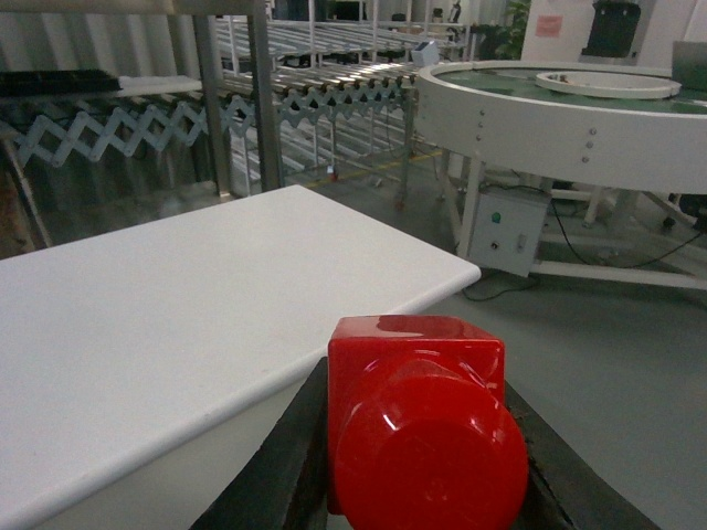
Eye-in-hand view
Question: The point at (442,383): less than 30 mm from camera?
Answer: No

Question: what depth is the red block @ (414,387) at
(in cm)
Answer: About 6.5 cm

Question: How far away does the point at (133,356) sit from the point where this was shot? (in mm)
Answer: About 491 mm

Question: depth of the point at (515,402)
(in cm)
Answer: About 7.7 cm

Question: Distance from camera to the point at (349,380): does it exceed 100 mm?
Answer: No

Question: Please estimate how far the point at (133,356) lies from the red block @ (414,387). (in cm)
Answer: About 50.3 cm

